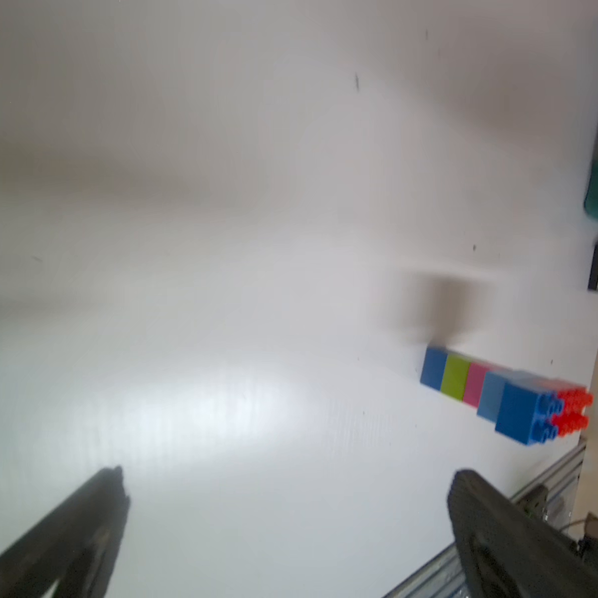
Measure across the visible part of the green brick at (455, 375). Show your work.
Real size ≈ 3.2 cm
Opposite edges: (451, 396), (460, 356)
Size in the image = √((460 - 451)² + (396 - 356)²) = 41 px
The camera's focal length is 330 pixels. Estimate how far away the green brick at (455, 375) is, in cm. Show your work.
Depth = focal length × real size / size in the image = 330 × 3.2 / 41 = 25.8 cm
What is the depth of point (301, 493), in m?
0.235
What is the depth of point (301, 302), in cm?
20.7
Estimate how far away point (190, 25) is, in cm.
14.9
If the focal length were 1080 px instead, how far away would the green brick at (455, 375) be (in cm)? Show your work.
Depth = focal length × real size / size in the image = 1080 × 3.2 / 41 = 84.3 cm
